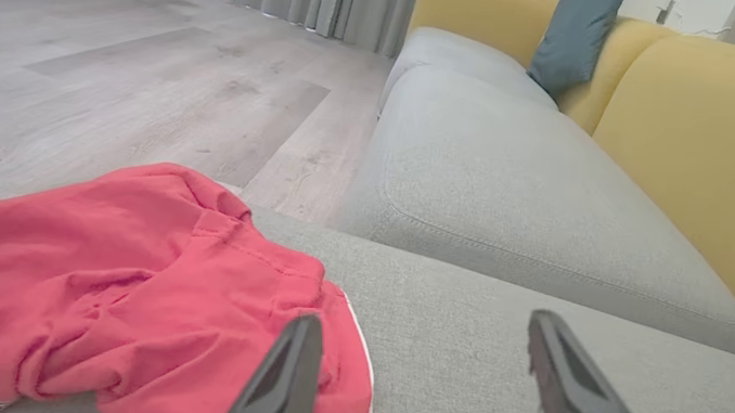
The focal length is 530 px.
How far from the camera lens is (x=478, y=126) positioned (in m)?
0.985

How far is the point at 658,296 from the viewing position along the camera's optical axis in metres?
0.623

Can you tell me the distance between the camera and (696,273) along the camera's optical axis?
695 millimetres

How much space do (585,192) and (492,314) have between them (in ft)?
1.629

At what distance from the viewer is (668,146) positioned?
1.123 meters

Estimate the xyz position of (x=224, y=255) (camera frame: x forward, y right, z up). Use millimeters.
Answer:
(293, -76, -27)

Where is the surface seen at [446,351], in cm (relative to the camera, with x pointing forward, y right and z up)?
(32.2, 4.9, -9.1)

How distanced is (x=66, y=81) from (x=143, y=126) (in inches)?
12.29

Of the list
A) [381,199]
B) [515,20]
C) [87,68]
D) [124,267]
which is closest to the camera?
[124,267]

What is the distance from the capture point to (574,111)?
1767 millimetres

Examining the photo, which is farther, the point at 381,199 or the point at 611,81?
the point at 611,81

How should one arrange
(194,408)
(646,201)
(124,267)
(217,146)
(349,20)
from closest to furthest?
(194,408), (124,267), (646,201), (217,146), (349,20)

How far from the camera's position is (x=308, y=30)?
11.787ft

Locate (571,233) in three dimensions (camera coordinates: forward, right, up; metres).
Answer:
(0.663, 0.263, -0.034)

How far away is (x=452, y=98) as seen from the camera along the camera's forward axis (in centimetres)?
114.8

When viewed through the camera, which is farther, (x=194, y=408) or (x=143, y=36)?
(x=143, y=36)

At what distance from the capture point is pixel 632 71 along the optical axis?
58.22 inches

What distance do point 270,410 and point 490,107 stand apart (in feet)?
3.837

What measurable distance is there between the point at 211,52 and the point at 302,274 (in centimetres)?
226.4

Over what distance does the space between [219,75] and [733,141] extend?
1.728 metres

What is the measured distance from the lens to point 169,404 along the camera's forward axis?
7.94 inches

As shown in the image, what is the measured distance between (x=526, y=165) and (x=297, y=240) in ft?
1.674
